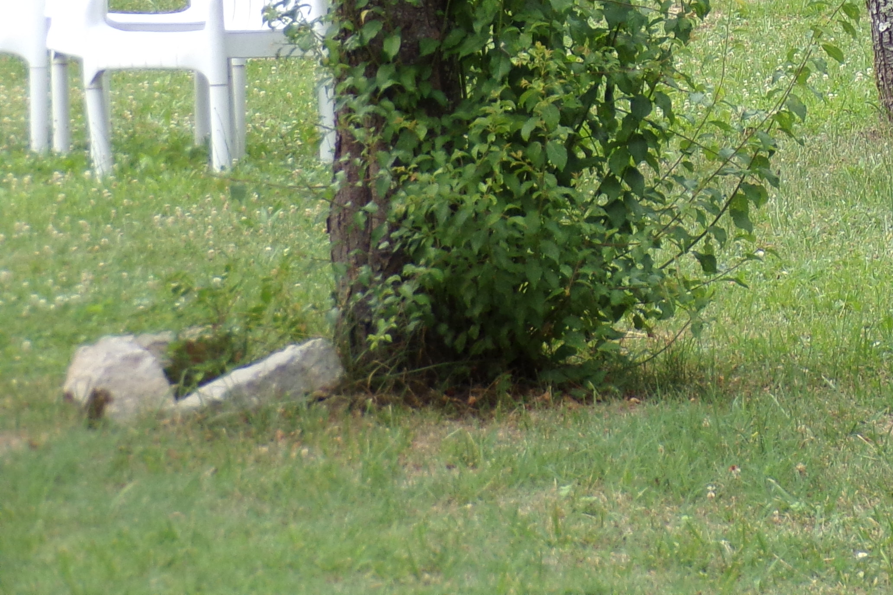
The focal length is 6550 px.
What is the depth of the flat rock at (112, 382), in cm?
1135.0
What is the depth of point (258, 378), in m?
11.390
